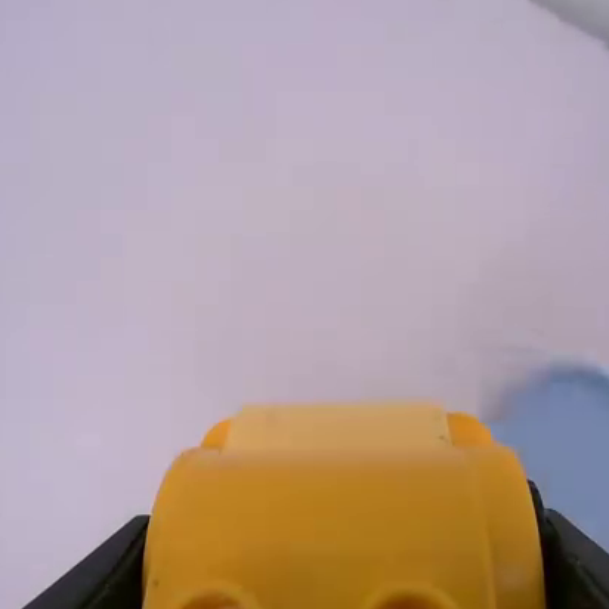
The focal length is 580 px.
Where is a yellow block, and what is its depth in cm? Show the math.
Location: (331, 543)
Edges: (147, 543), (537, 543)
Apparent span = 537 − 147 = 390 px
Real span ≈ 5.0 cm
Depth = focal length × real span / apparent span = 580 × 5.0 / 390 = 7.4 cm
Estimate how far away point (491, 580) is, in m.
0.071
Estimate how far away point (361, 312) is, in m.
0.247
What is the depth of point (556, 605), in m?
0.083
